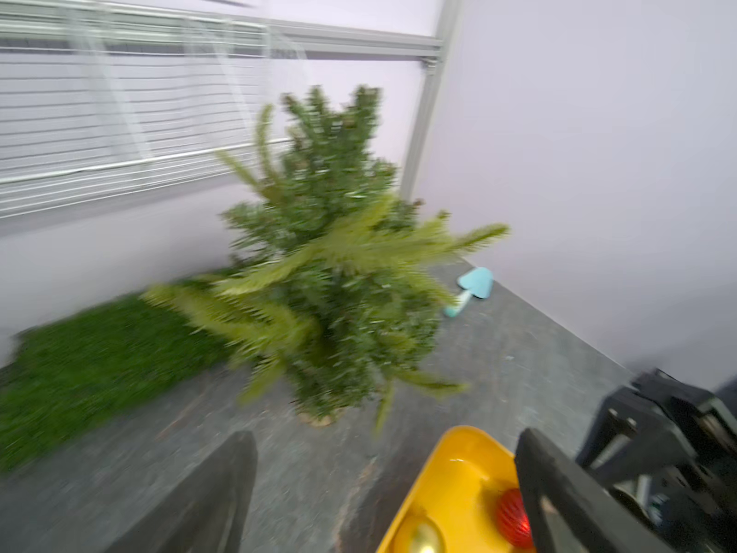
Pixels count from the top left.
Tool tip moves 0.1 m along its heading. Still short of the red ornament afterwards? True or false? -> true
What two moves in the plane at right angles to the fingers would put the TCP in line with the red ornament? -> right: 0.159 m, down: 0.329 m
